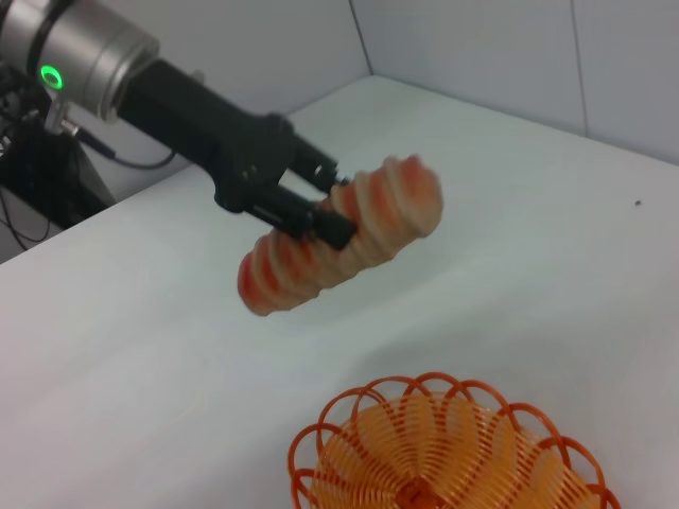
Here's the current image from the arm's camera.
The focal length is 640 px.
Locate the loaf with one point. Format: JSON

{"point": [376, 224]}

